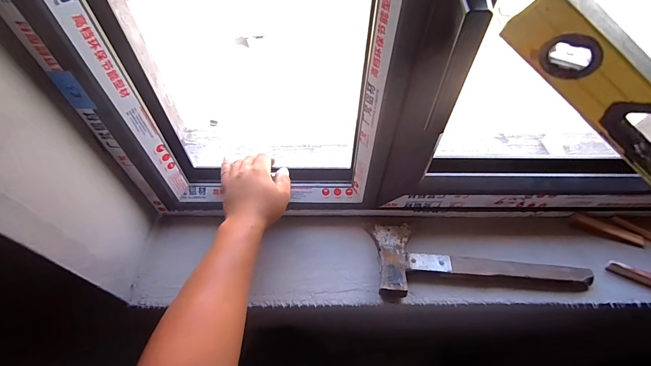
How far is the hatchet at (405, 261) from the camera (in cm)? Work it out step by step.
Endpoints: (379, 284), (593, 274)
True span ≈ 36.0 cm
Span in the image = √((593 - 379)² + (284 - 274)²) = 214 px
Focal length ≈ 330 px
Distance = focal length · true span / span in the image = 330 · 36.0 / 214 = 55.5 cm
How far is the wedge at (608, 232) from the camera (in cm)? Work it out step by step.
Endpoints: (571, 216), (646, 245)
True span ≈ 14.3 cm
Span in the image = √((646 - 571)² + (245 - 216)²) = 80 px
Distance = focal length · true span / span in the image = 330 · 14.3 / 80 = 59.0 cm
